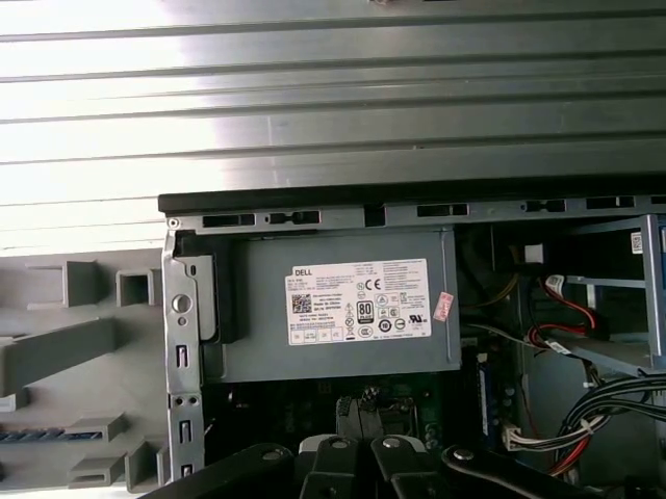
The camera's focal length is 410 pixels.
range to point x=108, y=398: 36.7 cm
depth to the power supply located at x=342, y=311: 22.3 cm
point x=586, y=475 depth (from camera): 37.2 cm
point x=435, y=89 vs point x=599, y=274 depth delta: 11.4 cm
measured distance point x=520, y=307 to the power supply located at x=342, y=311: 21.9 cm
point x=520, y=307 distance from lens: 36.8 cm
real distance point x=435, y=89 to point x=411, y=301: 24.8 cm
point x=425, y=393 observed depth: 36.1 cm
